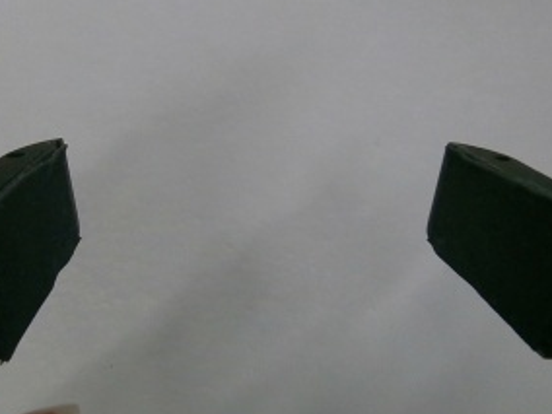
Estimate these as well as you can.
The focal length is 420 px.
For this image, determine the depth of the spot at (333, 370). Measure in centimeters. approximately 13.8 centimeters
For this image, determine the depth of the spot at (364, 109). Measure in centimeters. approximately 17.8 centimeters
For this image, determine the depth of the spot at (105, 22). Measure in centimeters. approximately 19.4 centimeters
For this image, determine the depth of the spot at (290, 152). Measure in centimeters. approximately 16.9 centimeters
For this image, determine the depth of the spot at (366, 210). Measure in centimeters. approximately 16.0 centimeters
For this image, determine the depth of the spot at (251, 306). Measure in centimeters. approximately 14.4 centimeters
